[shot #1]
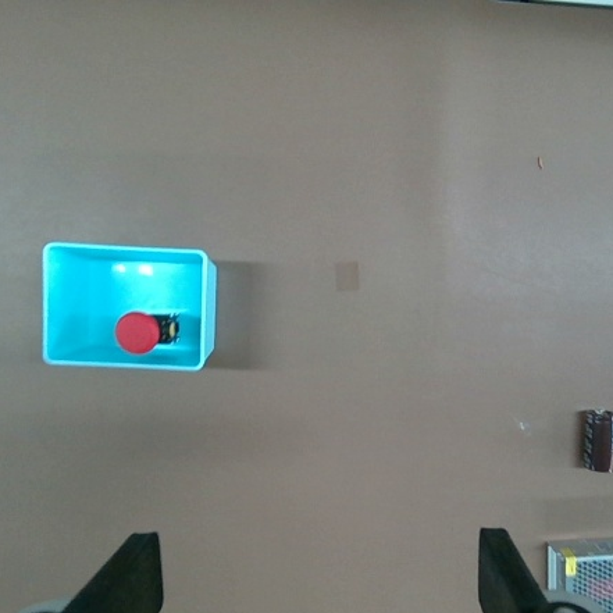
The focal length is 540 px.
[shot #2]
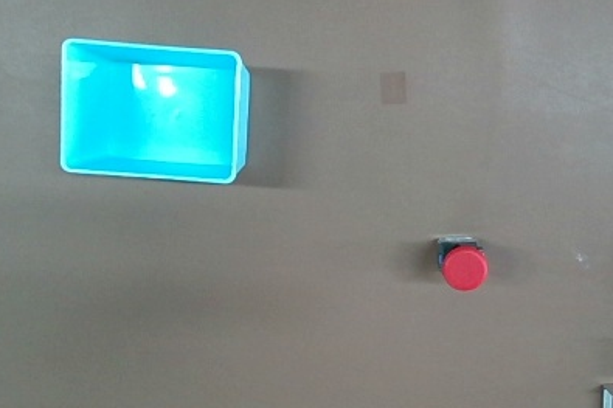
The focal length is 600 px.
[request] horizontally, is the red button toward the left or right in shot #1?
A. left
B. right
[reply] A.
